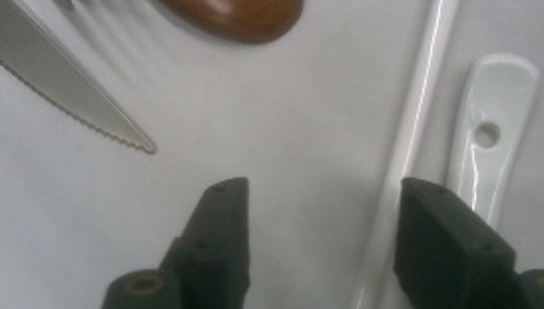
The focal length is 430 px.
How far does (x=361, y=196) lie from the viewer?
0.12m

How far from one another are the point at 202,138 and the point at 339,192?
4.4cm

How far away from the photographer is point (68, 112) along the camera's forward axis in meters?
0.14

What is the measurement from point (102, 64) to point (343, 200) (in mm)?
87

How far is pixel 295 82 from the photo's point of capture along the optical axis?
0.420ft

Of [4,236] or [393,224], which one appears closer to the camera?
[393,224]

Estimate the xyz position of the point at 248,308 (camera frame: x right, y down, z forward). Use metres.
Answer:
(-0.007, 0.045, 0.125)

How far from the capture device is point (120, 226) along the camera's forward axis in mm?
135

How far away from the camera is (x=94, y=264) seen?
13.6 centimetres

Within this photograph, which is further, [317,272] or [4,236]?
[4,236]

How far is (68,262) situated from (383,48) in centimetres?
11.7

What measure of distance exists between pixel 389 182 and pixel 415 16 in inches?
1.85

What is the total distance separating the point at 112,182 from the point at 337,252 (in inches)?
2.87

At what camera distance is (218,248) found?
0.07 metres

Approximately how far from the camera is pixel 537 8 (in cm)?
11.7

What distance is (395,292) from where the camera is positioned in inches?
4.65

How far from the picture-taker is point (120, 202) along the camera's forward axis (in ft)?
0.44

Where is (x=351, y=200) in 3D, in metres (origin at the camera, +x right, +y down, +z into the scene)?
(0.023, 0.013, 0.122)

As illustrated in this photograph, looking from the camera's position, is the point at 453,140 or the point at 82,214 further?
the point at 82,214

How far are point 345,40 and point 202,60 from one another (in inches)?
1.70

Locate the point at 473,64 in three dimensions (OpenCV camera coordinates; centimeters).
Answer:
(5.5, -2.4, 11.8)
